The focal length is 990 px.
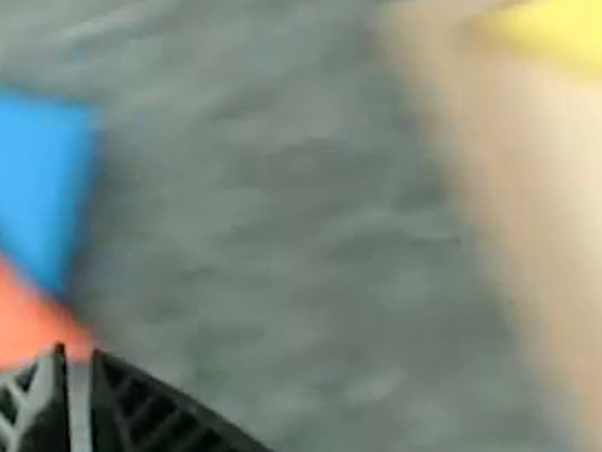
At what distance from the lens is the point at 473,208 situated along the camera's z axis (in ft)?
0.618

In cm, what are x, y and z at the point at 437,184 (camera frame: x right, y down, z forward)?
(2.5, -0.8, 18.9)

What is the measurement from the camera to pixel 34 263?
0.174 metres

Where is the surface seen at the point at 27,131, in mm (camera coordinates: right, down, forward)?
(-50, -17, 177)

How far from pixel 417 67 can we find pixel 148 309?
68 millimetres

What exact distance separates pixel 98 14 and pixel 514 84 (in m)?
0.080

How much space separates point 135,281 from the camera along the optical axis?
18.3 cm

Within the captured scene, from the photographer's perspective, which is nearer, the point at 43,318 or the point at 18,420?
the point at 18,420

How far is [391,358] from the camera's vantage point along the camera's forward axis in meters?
0.183

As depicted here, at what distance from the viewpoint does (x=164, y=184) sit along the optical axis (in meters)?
0.187

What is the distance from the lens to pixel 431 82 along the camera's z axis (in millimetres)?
191

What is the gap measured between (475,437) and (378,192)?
0.047m

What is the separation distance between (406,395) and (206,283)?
4.2 cm

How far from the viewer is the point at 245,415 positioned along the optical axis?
18.0 cm

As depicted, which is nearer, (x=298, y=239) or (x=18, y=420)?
(x=18, y=420)

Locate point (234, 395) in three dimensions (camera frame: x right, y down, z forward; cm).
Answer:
(-1.2, 3.1, 18.1)

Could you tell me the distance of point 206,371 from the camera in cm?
18.1

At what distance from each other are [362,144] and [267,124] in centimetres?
1.8

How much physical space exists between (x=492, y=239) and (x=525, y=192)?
0.034 ft

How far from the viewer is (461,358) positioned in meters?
0.184
